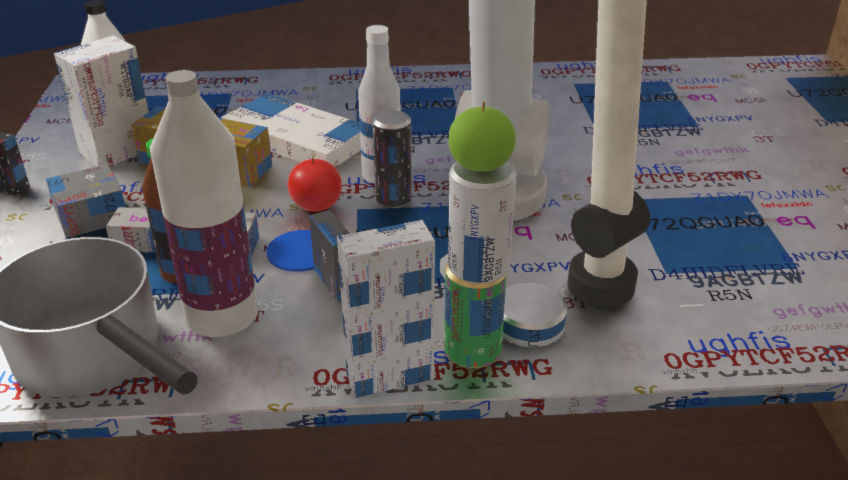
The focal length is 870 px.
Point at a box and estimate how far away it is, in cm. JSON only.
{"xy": [103, 98], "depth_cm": 129.3}
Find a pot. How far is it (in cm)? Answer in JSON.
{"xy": [77, 298], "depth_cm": 106.1}
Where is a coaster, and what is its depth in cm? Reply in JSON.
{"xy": [292, 251], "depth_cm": 115.6}
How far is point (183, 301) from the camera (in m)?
1.010
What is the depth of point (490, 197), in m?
0.841
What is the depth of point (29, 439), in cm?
92.6
